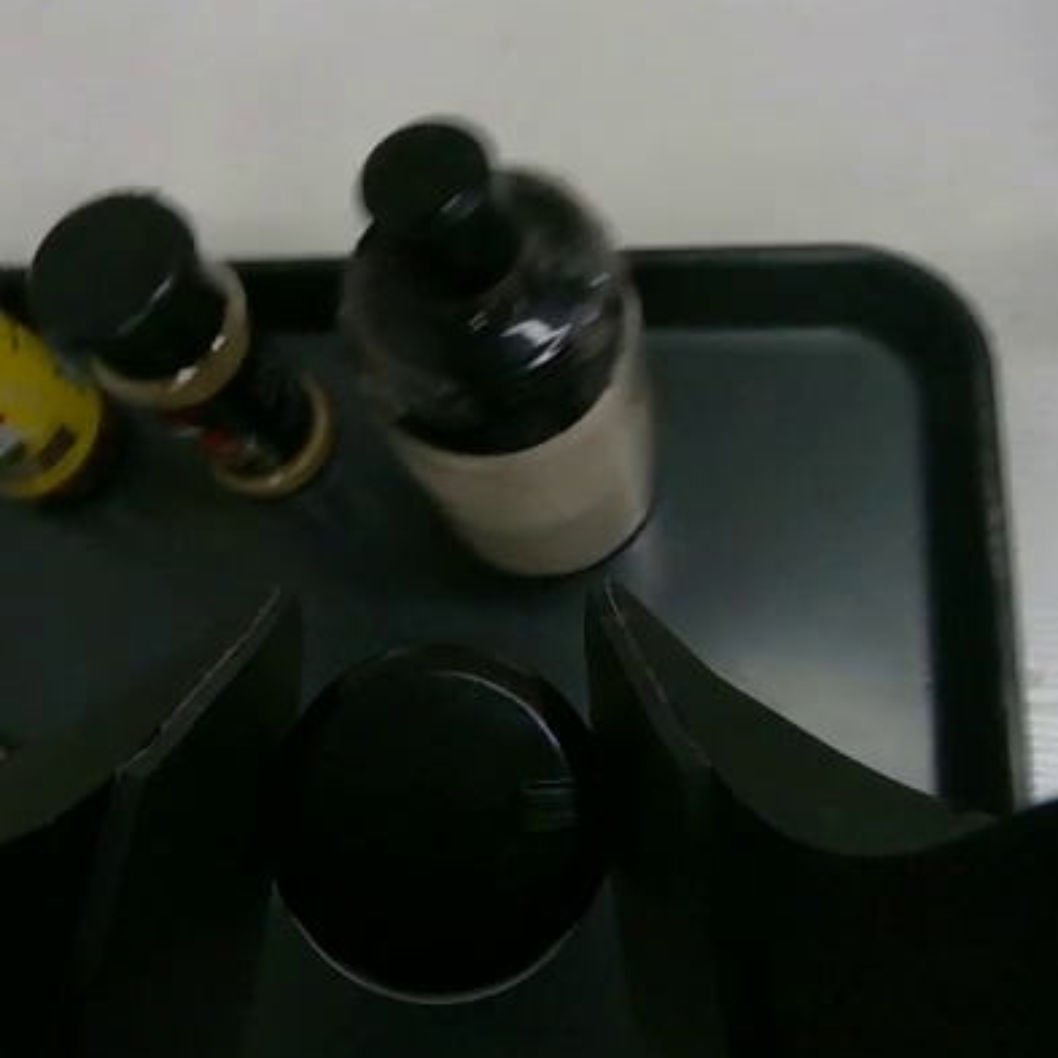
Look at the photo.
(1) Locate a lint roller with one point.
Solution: lint roller not visible
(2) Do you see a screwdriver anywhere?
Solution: no
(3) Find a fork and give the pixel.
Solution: not in the image
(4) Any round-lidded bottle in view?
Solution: yes
